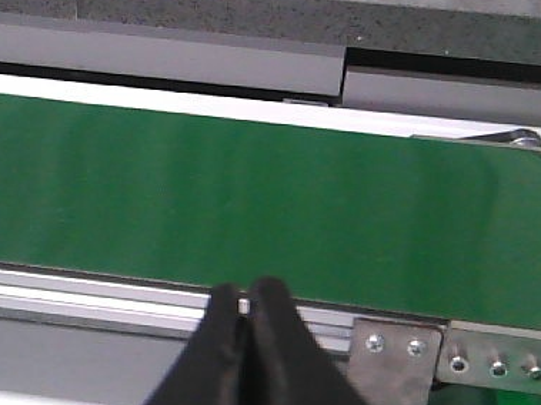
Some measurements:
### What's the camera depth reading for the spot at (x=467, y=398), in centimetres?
I'd say 33.8 cm.

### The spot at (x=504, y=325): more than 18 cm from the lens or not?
Yep

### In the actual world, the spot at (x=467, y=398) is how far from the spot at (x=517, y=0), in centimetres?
35.3 cm or so.

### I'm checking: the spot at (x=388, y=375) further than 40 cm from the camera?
Nope

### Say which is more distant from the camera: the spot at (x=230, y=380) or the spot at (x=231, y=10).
My answer is the spot at (x=231, y=10).

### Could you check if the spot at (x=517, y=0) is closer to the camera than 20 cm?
Nope

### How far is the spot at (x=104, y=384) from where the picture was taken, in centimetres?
Somewhere near 32.7 cm.

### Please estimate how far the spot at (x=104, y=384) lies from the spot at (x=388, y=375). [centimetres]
Looks like 12.9 cm.

